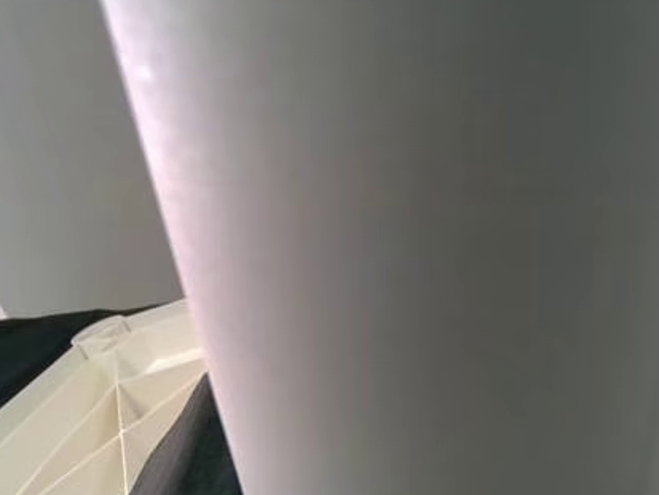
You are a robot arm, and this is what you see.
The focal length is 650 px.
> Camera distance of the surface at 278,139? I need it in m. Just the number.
0.045
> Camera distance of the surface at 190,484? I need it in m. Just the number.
0.062
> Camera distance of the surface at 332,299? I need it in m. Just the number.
0.048
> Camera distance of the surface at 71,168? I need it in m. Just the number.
0.856
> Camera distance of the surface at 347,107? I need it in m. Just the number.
0.042
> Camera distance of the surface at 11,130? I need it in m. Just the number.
0.847
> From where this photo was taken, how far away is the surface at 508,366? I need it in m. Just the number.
0.050
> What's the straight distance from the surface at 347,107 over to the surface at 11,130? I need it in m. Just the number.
0.910
